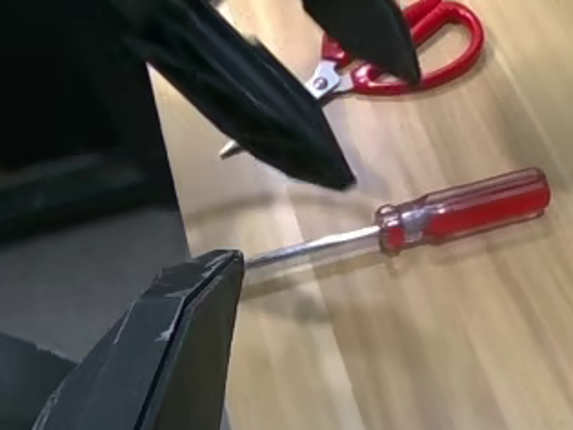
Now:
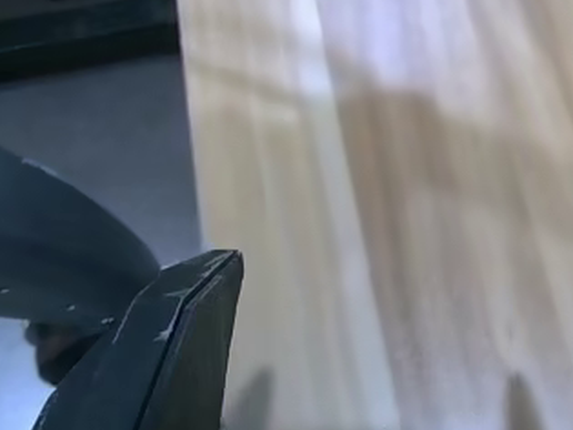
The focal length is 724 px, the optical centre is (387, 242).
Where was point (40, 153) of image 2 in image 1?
[4, 321]
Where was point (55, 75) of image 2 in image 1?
[14, 245]
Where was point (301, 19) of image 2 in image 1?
[281, 218]
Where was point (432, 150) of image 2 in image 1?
[397, 313]
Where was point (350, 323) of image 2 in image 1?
out of view
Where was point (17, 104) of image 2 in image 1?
out of view
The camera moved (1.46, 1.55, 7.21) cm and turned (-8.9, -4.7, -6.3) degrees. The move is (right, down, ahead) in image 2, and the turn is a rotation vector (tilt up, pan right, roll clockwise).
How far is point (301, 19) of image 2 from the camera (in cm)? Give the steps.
In image 1: (281, 218)
Lens distortion: small
Without the rotation = (281, 218) rotated by (8.9, 4.7, 6.3) degrees = (349, 96)
Shift in y = 96 - 19 = 77 px
Pixels from centre = 96 - 242 = -146 px
Depth = (focal length * move down - pixels from centre * move ahead) / shift = (724 * 1.55 - (-146) * 7.21) / 77 = (1122.2 - (-1052.66)) / 77 = 2174.86 / 77 = 28.2 cm
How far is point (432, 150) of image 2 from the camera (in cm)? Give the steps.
In image 1: (397, 313)
Lens distortion: small
Without the rotation = (397, 313) rotated by (8.9, 4.7, 6.3) degrees = (455, 204)
Shift in y = 204 - 150 = 54 px
Pixels from centre = 204 - 242 = -38 px
Depth = (focal length * move down - pixels from centre * move ahead) / shift = (724 * 1.55 - (-38) * 7.21) / 54 = (1122.2 - (-273.98)) / 54 = 1396.18 / 54 = 25.9 cm
